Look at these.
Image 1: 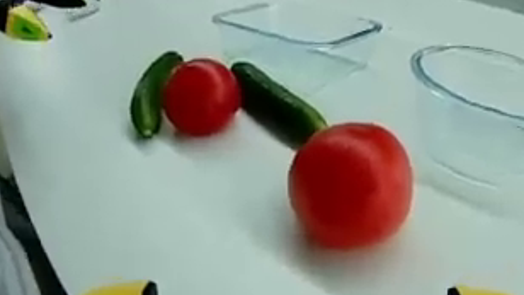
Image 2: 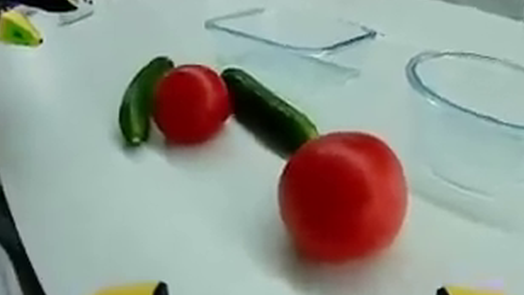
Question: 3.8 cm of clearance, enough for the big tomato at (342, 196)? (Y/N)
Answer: N

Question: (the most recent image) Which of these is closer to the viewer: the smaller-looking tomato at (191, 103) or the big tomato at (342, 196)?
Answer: the big tomato

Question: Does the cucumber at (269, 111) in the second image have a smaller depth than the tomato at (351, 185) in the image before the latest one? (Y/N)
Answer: N

